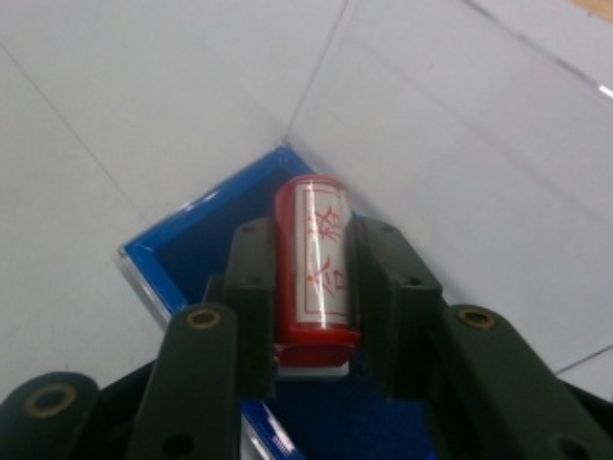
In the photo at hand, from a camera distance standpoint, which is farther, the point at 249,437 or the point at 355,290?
the point at 249,437

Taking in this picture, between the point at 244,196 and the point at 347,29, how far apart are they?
0.464ft

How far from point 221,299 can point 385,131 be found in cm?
16.2

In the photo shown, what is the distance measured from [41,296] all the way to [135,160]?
0.243ft

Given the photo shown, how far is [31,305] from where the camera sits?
15.9 centimetres

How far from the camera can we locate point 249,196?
6.89 inches

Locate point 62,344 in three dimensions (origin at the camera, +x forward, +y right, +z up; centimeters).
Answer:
(15.4, -9.5, -4.4)

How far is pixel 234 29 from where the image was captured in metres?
0.244

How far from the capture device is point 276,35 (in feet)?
0.802

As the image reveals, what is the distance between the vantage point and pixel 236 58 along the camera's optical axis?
0.233 m

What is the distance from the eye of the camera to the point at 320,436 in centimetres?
13.7

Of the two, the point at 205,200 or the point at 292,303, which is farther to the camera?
the point at 205,200

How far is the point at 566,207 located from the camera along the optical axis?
0.208 metres

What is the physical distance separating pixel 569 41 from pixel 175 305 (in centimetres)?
27.9

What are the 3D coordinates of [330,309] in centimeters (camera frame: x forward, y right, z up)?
(9.3, 0.5, -1.8)

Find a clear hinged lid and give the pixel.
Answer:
[188,238]

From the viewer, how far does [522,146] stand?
22.3 cm

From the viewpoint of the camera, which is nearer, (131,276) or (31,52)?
(131,276)
